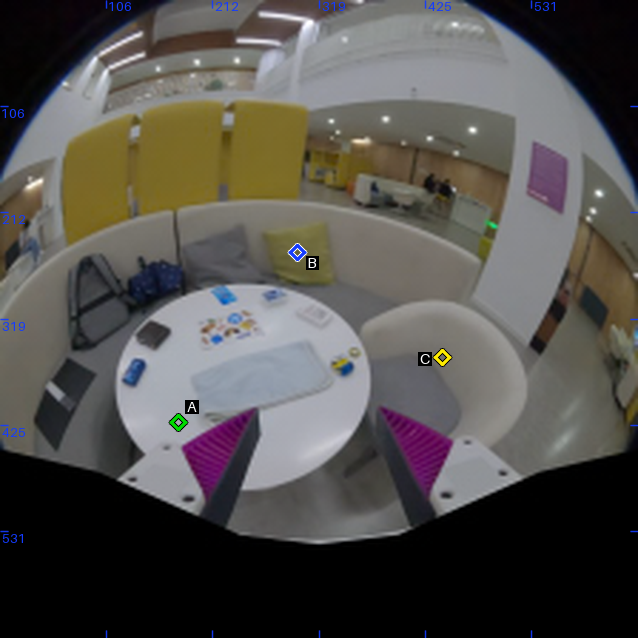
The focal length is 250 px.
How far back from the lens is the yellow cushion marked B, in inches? Roughly 59.5 in from the viewpoint.
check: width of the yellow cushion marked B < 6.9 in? No
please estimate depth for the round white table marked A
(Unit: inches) It's about 20.0 in away.
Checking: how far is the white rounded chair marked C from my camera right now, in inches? It's roughly 40.2 in from the lens.
